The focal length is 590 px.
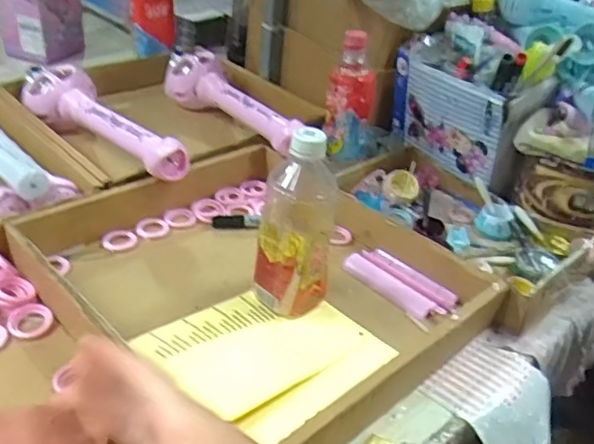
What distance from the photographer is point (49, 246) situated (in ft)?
2.049

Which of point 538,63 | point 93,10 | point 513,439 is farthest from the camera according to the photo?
point 93,10

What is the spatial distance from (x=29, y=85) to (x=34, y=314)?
0.427 m

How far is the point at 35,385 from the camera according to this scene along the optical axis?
1.608 feet

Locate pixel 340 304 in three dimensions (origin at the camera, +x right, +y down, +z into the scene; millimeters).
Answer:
(46, 86, 613)

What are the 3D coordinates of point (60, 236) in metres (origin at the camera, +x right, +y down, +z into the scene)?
(-0.254, 0.016, 0.632)

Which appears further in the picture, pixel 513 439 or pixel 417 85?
pixel 417 85

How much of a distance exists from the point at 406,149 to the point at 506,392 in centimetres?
39.6

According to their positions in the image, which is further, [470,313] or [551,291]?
[551,291]

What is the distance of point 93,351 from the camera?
316mm

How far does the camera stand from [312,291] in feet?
1.892

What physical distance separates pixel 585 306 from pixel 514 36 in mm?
385

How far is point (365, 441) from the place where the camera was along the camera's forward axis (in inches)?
18.64

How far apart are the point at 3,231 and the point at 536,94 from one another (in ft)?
2.058

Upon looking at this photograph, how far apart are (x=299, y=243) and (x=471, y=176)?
357 millimetres

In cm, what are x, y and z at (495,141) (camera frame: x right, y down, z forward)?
(25.0, -10.2, 73.9)

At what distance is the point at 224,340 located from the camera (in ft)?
1.741

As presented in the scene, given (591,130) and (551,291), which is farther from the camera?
(591,130)

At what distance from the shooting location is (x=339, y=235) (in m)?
0.720

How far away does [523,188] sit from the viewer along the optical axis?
0.757m

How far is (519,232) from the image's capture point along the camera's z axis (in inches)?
28.00

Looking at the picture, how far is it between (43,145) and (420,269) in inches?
19.06

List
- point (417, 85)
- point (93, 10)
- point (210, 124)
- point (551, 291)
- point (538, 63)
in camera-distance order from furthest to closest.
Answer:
1. point (93, 10)
2. point (210, 124)
3. point (417, 85)
4. point (538, 63)
5. point (551, 291)
